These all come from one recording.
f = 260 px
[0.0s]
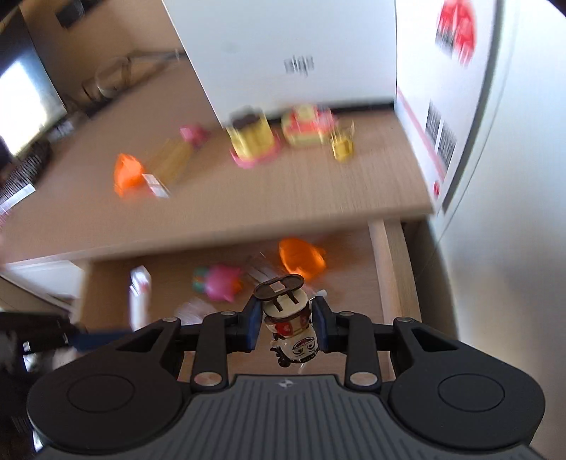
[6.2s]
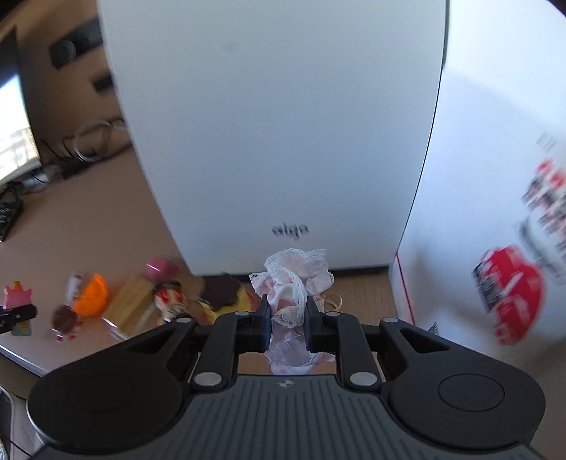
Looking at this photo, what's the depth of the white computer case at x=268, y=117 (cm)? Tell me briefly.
About 15 cm from the camera.
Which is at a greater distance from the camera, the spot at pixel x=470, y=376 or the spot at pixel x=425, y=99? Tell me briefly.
The more distant is the spot at pixel x=425, y=99.
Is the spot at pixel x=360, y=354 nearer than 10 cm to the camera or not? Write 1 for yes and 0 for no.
1
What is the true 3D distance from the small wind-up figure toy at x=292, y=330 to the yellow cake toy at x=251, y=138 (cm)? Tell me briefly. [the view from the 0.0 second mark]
I'd say 20 cm.
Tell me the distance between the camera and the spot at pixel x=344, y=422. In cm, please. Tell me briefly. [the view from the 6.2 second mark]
Maybe 4 cm.
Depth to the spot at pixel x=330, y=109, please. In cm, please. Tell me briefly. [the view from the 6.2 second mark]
Depth: 15 cm.
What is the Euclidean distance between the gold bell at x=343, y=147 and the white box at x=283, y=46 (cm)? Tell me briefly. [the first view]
It's about 11 cm.
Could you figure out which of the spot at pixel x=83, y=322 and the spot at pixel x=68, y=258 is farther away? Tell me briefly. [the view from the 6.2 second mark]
It would be the spot at pixel x=68, y=258.
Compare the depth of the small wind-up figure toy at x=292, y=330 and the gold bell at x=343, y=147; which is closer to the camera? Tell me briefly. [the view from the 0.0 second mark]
The small wind-up figure toy is nearer the lens.
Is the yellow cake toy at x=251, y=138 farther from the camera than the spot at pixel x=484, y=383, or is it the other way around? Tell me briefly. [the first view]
It's the yellow cake toy at x=251, y=138.
